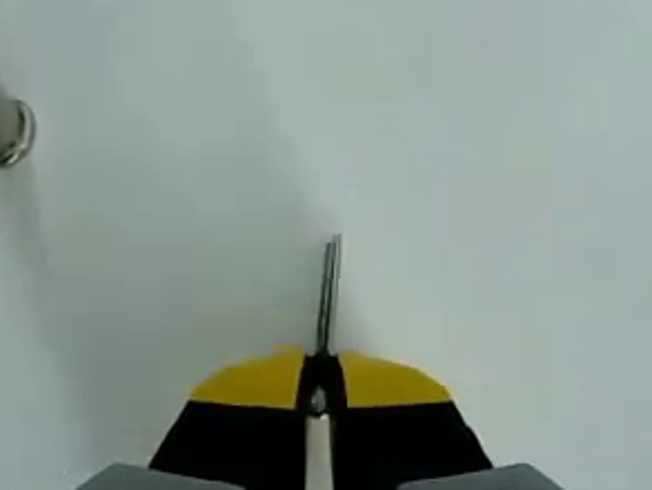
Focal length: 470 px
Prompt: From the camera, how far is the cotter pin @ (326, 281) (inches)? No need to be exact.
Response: Approx. 5 in.

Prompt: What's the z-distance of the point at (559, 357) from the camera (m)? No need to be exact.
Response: Approx. 0.14 m.

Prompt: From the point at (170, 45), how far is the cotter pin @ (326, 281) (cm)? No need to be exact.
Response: Approx. 9 cm.

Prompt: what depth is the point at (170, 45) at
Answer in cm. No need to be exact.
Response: Approx. 14 cm.

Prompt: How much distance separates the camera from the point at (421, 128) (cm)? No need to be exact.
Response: Approx. 15 cm.

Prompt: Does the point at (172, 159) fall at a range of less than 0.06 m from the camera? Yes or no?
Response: No.

